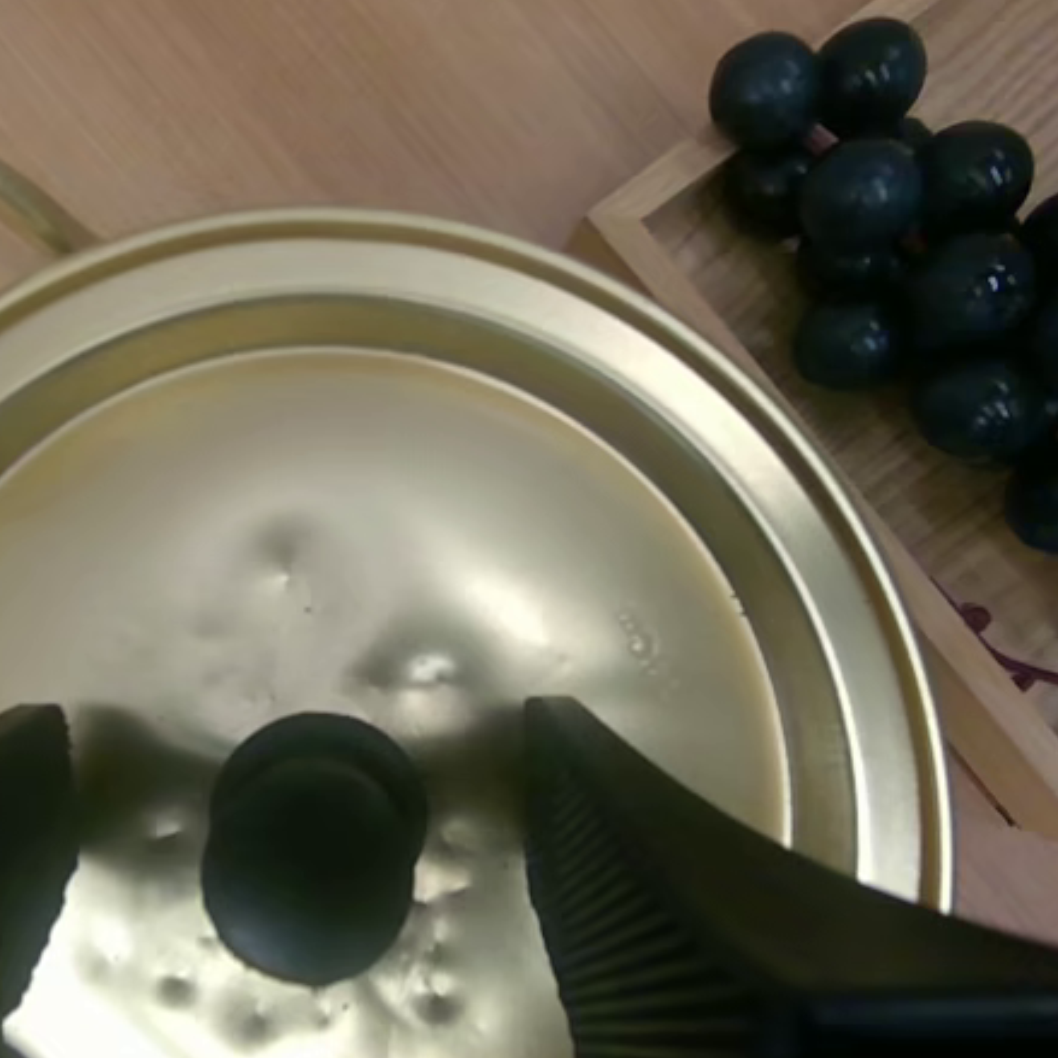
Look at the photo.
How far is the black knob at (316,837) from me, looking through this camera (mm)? Its depth is about 99 millimeters.
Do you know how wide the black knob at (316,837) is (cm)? The black knob at (316,837): about 2.2 centimeters.
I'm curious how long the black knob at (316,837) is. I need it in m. Estimated 0.032 meters.
